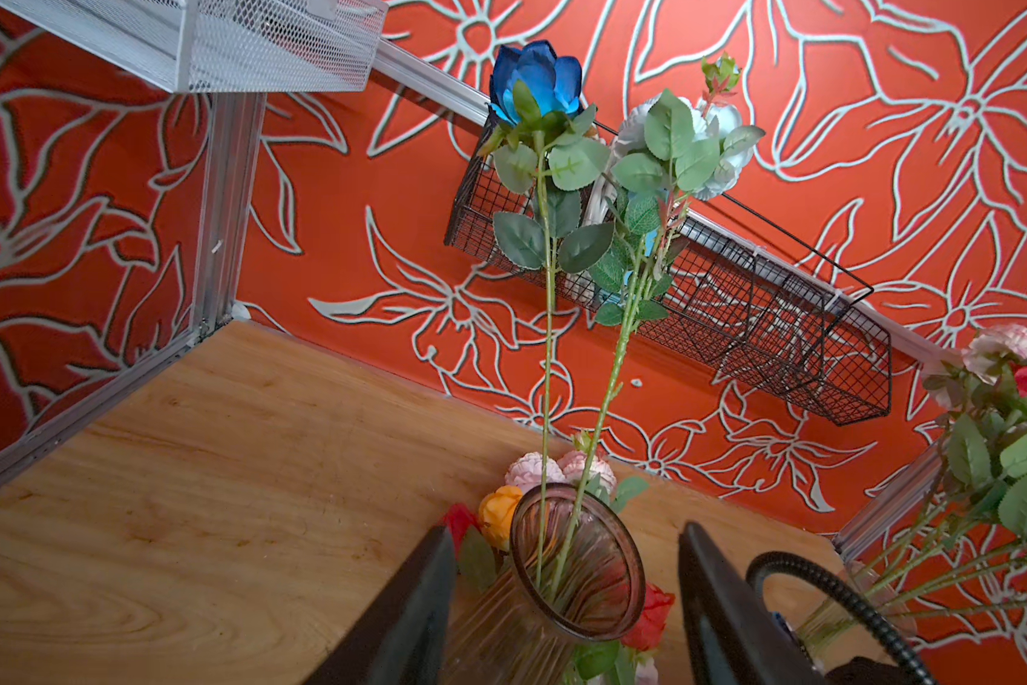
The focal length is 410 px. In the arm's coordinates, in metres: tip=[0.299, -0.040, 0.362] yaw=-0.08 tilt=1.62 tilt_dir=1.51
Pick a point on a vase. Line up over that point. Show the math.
Vase: pixel (514, 639)
Going straight down, the gripper lands: below the picture
Gap right in the picture ≈ 0.064 m
Gap up in the picture ≈ 0.097 m
Picture right, in the arm's axes = (cos(yaw), sin(yaw)) = (cos(-0.08), sin(-0.08)) = (0.997, -0.080)
Picture up, in the arm's axes = (-sin(yaw), cos(yaw)) = (0.080, 0.997)
Move = gap right * picture right + gap up * picture up = 0.064 * (0.997, -0.080) + 0.097 * (0.080, 0.997) = (0.072, 0.092) m
Goal = tip + move = (0.299, -0.040) + (0.072, 0.092) = (0.371, 0.052) m
Distance to move = sqrt(0.072^2 + 0.092^2) = 0.117 m
Lined up before the move (within 0.02 m)? 0.117 >= 0.02, so no
